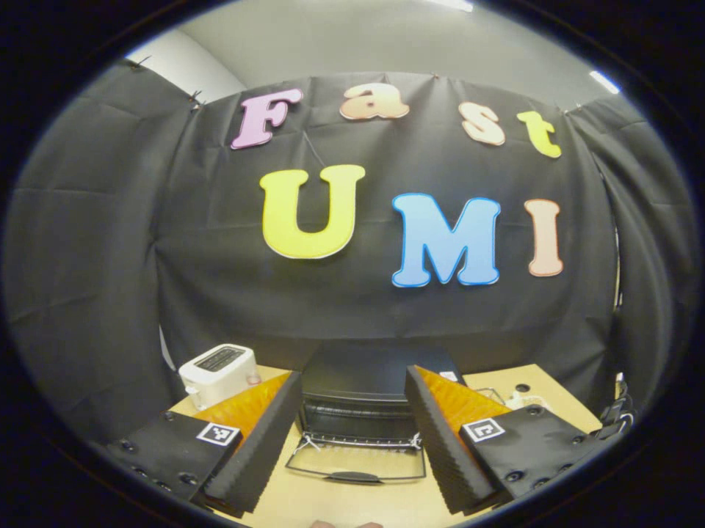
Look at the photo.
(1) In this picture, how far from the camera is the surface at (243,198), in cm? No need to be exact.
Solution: 73 centimetres.
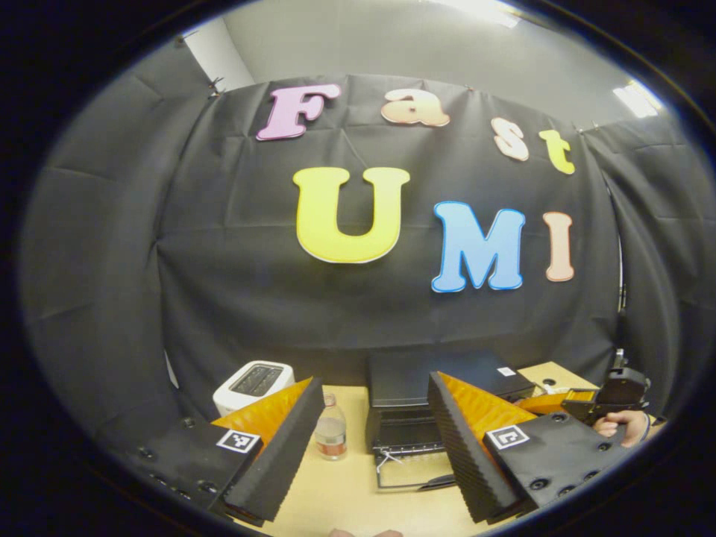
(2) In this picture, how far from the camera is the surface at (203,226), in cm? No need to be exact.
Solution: 66 centimetres.
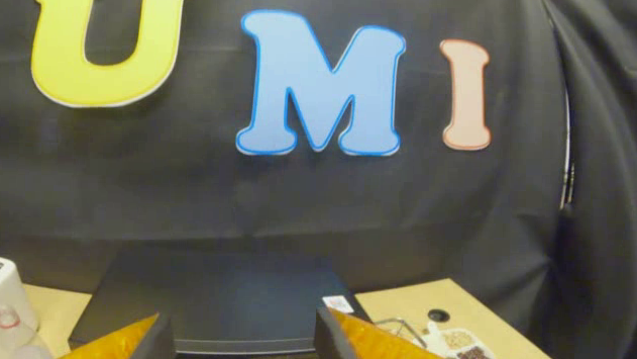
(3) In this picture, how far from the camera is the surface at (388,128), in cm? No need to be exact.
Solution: 67 centimetres.
